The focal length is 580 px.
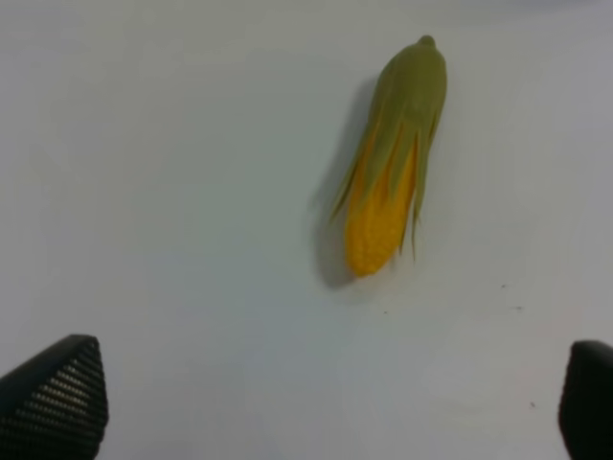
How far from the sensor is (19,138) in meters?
0.46

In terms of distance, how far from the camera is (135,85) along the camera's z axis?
0.48m

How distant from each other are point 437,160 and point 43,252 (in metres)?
0.29

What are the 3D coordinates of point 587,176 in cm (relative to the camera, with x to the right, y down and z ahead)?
(19.9, -3.5, 41.4)

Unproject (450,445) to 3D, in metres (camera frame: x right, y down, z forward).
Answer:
(0.083, 0.125, 0.336)

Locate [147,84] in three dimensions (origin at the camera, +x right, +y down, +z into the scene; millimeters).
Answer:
(-129, -116, 477)

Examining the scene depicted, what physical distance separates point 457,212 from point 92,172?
0.891ft

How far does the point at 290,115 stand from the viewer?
457 mm

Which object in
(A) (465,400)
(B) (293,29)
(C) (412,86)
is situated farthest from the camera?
(B) (293,29)

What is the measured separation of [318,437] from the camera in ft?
1.11

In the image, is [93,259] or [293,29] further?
[293,29]

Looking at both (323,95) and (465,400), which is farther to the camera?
(323,95)

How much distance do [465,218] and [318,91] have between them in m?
0.15

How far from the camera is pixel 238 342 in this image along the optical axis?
0.37m

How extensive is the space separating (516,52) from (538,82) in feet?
0.11

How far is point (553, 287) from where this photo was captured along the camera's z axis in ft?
1.24

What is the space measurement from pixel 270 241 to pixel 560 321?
194 millimetres

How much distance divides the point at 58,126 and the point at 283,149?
0.18 meters

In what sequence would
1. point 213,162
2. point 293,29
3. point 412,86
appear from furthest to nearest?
point 293,29 > point 213,162 > point 412,86

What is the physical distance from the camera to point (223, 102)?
466 millimetres

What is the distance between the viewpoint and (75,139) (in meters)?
0.46

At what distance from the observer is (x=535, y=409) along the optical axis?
1.122 feet
